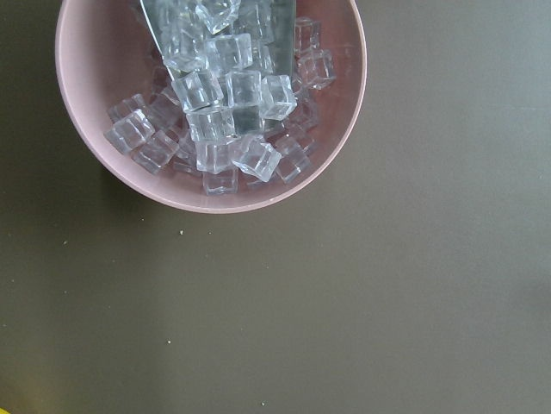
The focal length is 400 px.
Find the depth of the spot at pixel x=186, y=41. [metres] Leave out the unit.
0.260

From this vantage point, how far off is the spot at pixel x=386, y=19, in metres? Leave out the unit.
0.369

i need the depth for the spot at pixel x=392, y=214
[metres] Leave out the unit.
0.379

Depth reading at the spot at pixel x=58, y=310, in metres? Leave out the unit.
0.346

Depth of the spot at pixel x=453, y=217 from the viewer, in metres? Leave out the unit.
0.387

Tell me the distance from the camera to the spot at pixel x=49, y=250. [metres] Leave out the unit.
0.342

What distance separates the spot at pixel x=9, y=86 from the camera, in metres? Leave out the unit.
0.331

